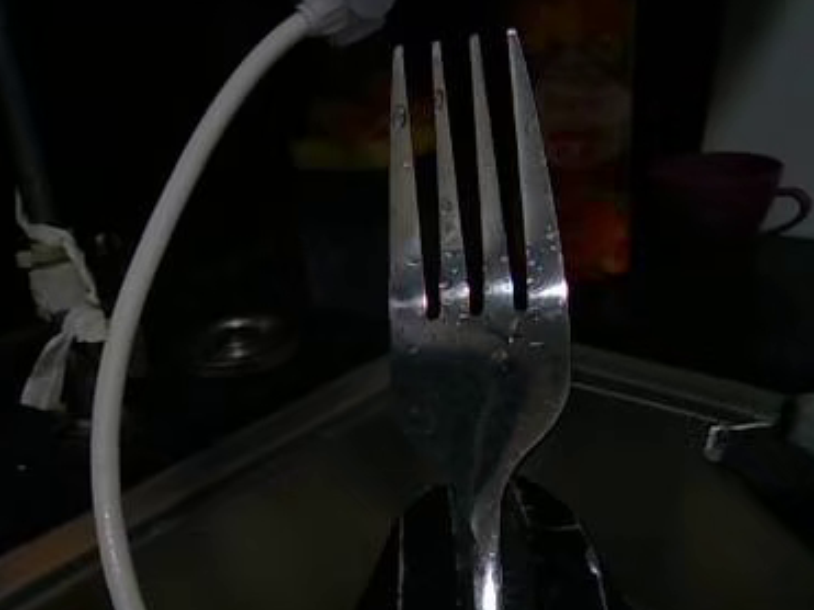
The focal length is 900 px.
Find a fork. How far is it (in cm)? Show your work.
Pixel: (479, 380)
Endpoints: (391, 383), (569, 383)
Span in pixels = 569 − 391 = 178 px
Actual span ≈ 2.1 cm
Depth = focal length × actual span / span in pixels = 900 × 2.1 / 178 = 10.6 cm
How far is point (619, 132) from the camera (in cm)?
59.3
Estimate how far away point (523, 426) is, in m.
0.100
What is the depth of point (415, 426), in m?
0.105
